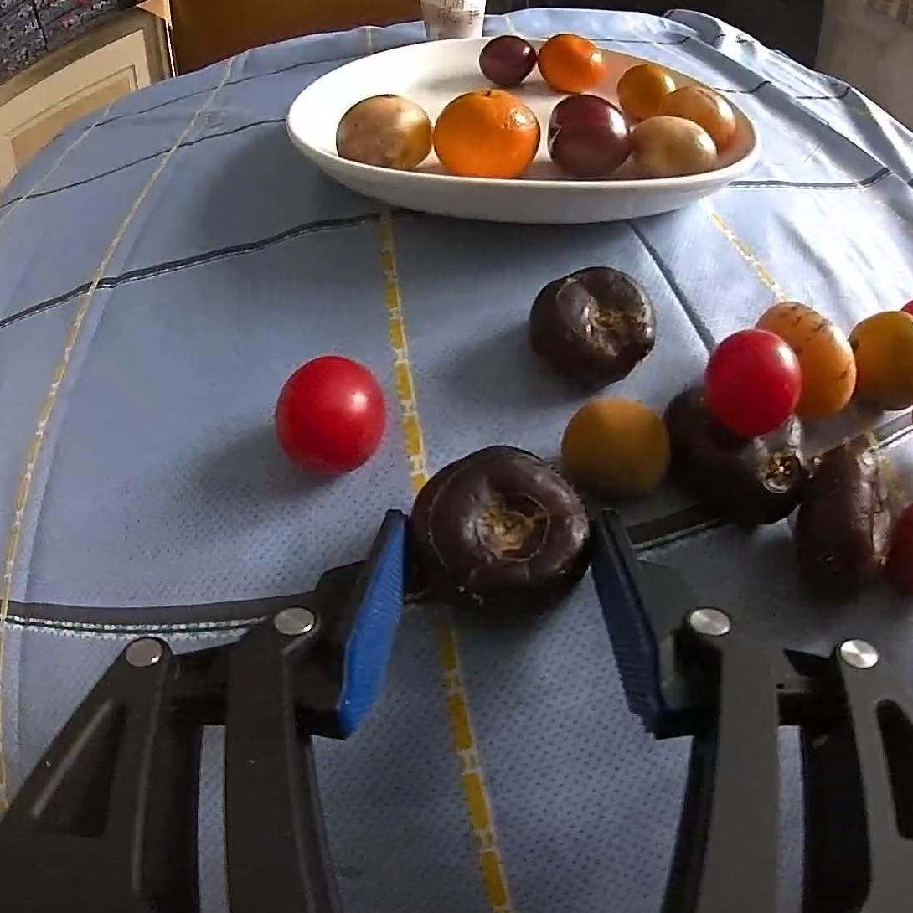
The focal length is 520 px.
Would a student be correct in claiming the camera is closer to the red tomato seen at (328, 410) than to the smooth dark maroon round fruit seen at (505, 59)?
yes
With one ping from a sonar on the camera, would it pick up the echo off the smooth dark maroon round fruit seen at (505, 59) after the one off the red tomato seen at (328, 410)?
yes
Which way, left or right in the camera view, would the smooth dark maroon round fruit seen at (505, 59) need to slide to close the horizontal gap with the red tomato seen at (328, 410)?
left
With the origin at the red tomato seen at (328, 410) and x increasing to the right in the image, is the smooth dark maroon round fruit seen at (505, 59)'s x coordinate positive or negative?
positive
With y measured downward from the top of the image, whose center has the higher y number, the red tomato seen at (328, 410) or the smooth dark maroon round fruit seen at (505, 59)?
the red tomato
